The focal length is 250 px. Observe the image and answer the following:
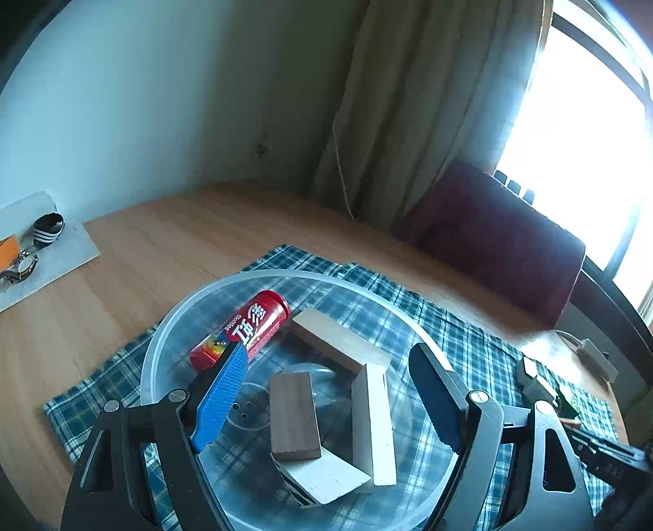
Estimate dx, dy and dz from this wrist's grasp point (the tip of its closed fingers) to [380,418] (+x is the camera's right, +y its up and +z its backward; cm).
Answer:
(3.4, -5.3, -0.7)

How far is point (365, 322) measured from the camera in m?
0.260

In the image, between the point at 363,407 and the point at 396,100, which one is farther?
the point at 396,100

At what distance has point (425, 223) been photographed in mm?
585

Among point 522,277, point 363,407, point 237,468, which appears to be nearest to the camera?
point 237,468

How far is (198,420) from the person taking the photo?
0.061 meters

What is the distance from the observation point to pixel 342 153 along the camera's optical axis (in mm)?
668

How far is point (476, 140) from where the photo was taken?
49.6 cm

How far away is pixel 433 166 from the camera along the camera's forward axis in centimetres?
57.1

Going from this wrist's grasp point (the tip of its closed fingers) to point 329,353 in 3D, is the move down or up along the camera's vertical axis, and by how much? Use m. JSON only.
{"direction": "down", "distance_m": 0.028}

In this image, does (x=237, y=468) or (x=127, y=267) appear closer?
(x=237, y=468)

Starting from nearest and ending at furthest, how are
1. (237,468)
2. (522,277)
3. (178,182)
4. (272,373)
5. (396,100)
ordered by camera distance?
1. (237,468)
2. (272,373)
3. (178,182)
4. (522,277)
5. (396,100)

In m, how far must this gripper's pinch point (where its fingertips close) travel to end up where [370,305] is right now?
0.122

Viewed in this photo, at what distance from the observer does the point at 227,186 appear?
1.633 feet

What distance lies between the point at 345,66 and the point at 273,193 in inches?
19.95

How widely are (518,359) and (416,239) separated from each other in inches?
15.75

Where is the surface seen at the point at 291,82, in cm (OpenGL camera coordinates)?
(-8.9, 48.6, -48.9)

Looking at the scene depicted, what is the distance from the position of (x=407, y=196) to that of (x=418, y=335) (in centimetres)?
51.9

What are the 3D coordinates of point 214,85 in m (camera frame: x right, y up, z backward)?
(-0.214, 0.366, -0.344)

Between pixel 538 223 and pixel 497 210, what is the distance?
11.6 centimetres

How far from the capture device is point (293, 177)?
71.4 centimetres

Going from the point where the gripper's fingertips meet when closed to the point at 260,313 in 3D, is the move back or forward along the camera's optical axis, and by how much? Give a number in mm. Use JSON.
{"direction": "forward", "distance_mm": 57}

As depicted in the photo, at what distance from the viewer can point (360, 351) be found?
20.0cm

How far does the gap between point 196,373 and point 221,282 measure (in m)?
0.075

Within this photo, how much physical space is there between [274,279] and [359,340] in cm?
9.5

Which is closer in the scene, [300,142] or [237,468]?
[237,468]

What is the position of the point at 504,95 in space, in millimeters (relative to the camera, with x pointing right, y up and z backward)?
(461, 470, -396)
